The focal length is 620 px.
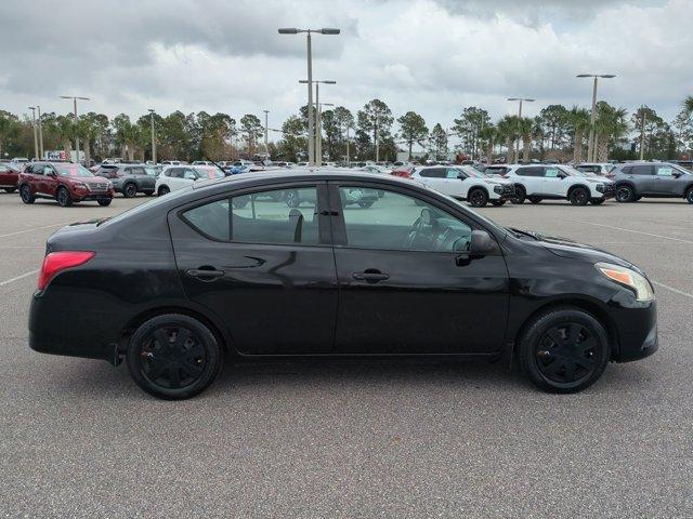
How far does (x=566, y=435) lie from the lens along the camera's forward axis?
12.0 feet

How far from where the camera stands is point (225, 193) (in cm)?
416

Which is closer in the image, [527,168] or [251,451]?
[251,451]

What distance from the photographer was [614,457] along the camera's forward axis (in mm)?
3377

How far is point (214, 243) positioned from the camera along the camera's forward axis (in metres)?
4.07

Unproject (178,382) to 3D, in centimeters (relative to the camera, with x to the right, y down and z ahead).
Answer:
(-111, 81, 410)

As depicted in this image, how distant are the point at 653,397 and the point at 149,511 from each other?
331cm

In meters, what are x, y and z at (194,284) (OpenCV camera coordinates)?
(-0.98, 0.16, 4.00)

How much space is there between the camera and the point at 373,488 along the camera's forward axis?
10.0 ft

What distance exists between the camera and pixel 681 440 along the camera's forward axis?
357 centimetres

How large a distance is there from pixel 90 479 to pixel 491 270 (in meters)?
2.68

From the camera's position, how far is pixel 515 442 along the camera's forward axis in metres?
3.55

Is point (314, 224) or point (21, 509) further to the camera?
point (314, 224)

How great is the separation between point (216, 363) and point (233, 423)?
47cm

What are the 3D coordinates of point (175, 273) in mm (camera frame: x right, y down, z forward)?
(-1096, 87, 3986)

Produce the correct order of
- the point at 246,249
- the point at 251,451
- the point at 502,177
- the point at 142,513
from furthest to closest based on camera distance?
the point at 502,177 → the point at 246,249 → the point at 251,451 → the point at 142,513

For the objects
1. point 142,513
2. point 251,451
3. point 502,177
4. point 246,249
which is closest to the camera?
point 142,513

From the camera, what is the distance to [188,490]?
3.03 metres

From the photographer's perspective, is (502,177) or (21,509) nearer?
(21,509)

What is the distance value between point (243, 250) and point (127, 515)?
1.77 meters

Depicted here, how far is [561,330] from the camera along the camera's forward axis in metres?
4.21

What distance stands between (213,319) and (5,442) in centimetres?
136

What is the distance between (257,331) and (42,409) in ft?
4.78
